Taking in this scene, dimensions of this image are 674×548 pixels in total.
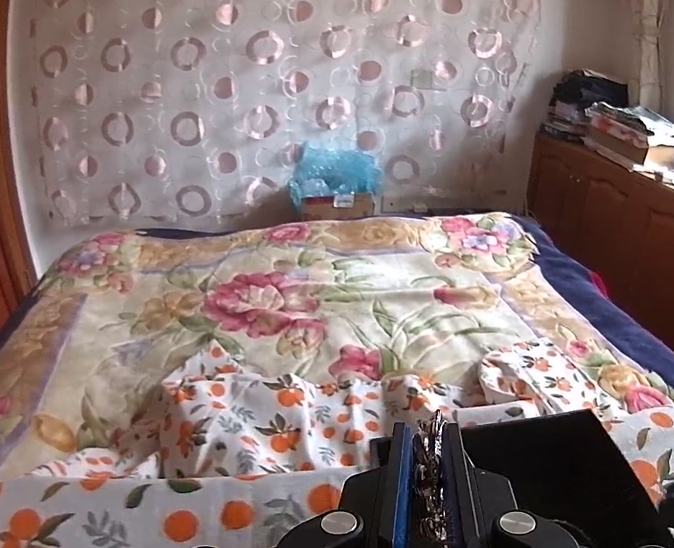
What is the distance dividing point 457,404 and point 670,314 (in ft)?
3.582

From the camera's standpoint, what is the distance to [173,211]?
73.96 inches

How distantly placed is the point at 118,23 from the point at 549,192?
208.1 cm

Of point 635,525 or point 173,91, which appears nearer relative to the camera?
point 635,525

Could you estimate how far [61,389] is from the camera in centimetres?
66.1

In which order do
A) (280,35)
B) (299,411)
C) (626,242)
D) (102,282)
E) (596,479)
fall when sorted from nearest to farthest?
1. (596,479)
2. (299,411)
3. (102,282)
4. (626,242)
5. (280,35)

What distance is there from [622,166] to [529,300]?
2.971ft

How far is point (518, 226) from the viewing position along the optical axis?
1.289m

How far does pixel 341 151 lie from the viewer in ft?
6.227

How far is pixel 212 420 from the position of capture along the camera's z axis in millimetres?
536

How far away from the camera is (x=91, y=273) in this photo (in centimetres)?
103.0

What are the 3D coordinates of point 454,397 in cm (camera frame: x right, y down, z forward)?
(18.2, 19.4, 66.3)

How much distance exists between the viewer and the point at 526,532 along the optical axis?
0.208 ft

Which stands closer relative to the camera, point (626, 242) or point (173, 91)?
point (626, 242)

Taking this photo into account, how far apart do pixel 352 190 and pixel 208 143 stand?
653 millimetres

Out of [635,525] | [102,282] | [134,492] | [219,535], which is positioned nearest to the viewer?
[635,525]

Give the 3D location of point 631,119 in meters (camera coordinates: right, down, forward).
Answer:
(1.045, -0.616, 1.312)

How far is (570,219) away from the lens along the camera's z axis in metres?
1.757

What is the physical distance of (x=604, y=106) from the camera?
144.2 centimetres

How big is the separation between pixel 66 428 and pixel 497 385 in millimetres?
718

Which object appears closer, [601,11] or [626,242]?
[626,242]

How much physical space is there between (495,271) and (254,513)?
998 millimetres

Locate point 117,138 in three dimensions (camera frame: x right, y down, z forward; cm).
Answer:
(-96.6, -59.3, 168.7)
